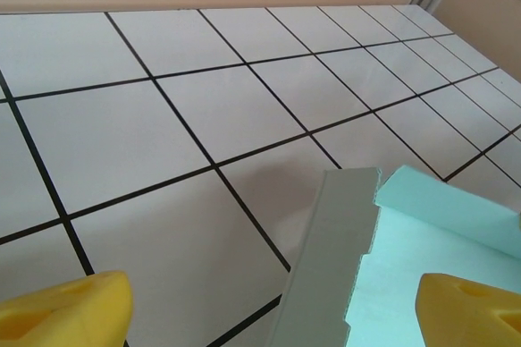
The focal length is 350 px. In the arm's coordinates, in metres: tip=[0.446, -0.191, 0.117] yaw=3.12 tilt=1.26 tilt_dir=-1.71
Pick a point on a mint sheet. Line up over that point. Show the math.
Mint sheet: at (423, 249)
Going straight down, the gripper lands: below the picture
Offset right in the picture ≈ 0.117 m
Offset up in the picture ≈ 0.069 m
Picture right, in the arm's axes = (cos(yaw), sin(yaw)) = (cos(3.12), sin(3.12)) = (-1.000, 0.022)
Picture up, in the arm's axes = (-sin(yaw), cos(yaw)) = (-0.022, -1.000)
Move = offset right · picture right + offset up · picture up = 0.117 · (-1.000, 0.022) + 0.069 · (-0.022, -1.000) = (-0.119, -0.066) m
New position = tip + move = (0.446, -0.191) + (-0.119, -0.066) = (0.327, -0.257) m
Length of the move = √((-0.119)² + (-0.066)²) = 0.136 m
Already lined up (within 0.02 m)? 0.136 ≥ 0.02, so no
